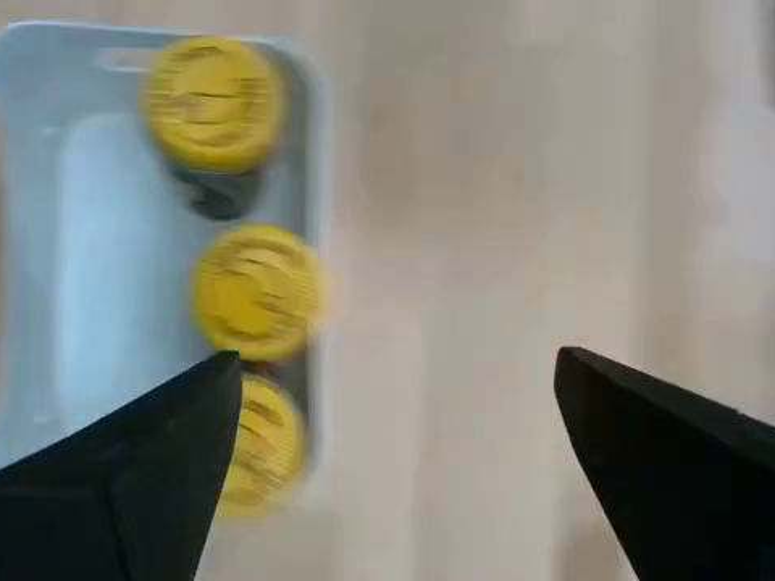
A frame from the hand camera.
Left of the end effector or right of it, where's the yellow-capped jar at 255,276?
=> left
Along the gripper's pointing direction, would the yellow-capped jar at 255,276 lie beyond a 20 centimetres advance?
=> no
